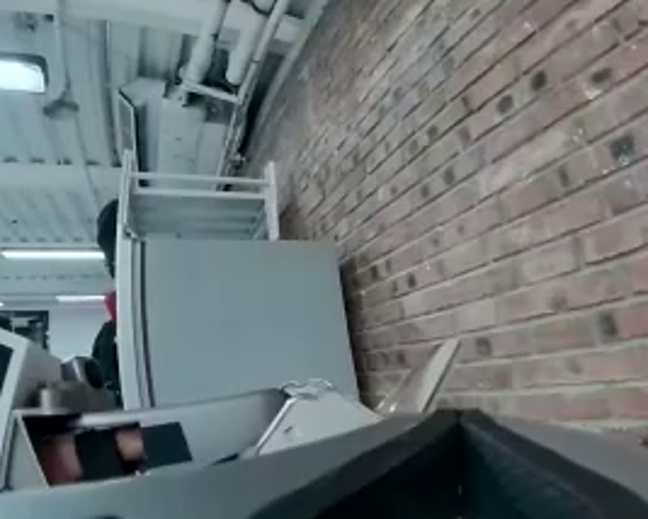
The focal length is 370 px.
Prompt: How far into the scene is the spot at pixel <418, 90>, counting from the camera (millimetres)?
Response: About 794 millimetres.

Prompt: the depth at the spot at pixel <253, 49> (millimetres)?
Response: That's 1552 millimetres.

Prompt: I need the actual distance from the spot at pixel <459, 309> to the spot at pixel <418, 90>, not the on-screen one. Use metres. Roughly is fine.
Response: Somewhere around 0.52 metres.

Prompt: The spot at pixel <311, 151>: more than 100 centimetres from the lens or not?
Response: yes

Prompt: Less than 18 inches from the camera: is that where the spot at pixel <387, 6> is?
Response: no

